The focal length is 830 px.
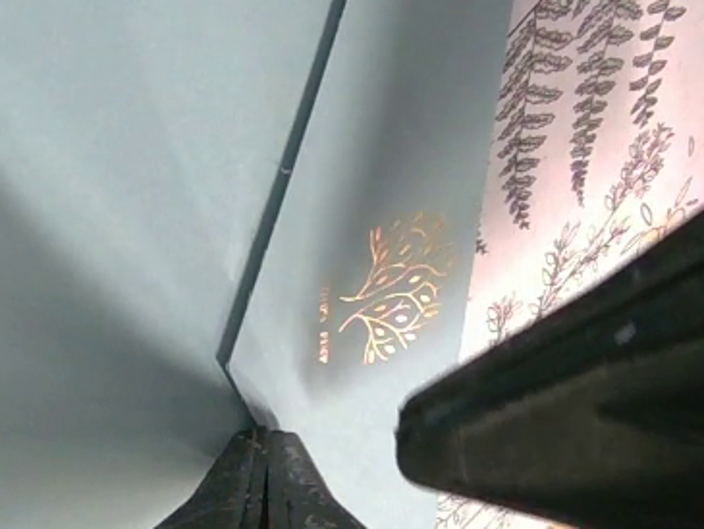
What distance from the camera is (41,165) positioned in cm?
10.2

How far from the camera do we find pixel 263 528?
0.100 meters

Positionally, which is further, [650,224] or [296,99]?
[650,224]

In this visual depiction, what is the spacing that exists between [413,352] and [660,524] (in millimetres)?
58

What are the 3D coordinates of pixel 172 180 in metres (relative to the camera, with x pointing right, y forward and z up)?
(-0.025, 0.116, 0.012)

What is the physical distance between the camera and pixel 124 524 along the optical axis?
0.136 m

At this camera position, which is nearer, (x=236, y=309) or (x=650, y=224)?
(x=236, y=309)

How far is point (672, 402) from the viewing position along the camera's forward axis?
4.63 inches

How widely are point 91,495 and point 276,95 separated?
0.069 meters

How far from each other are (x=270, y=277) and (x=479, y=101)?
50 millimetres

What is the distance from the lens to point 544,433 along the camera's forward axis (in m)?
0.126

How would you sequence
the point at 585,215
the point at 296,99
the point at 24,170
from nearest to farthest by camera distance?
1. the point at 24,170
2. the point at 296,99
3. the point at 585,215

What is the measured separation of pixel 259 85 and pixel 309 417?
6.6 centimetres

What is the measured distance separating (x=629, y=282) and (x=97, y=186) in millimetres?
74

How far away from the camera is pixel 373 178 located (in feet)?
0.465

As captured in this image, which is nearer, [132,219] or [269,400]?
[132,219]

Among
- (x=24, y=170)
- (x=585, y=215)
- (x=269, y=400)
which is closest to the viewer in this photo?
(x=24, y=170)

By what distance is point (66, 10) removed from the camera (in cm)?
9.7

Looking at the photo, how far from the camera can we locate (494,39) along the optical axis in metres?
0.148

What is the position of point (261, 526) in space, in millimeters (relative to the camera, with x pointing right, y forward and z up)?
(-11, 99, -32)

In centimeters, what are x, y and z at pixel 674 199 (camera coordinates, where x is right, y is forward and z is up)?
(8.0, 21.7, 1.6)

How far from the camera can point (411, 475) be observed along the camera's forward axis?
13.8 cm
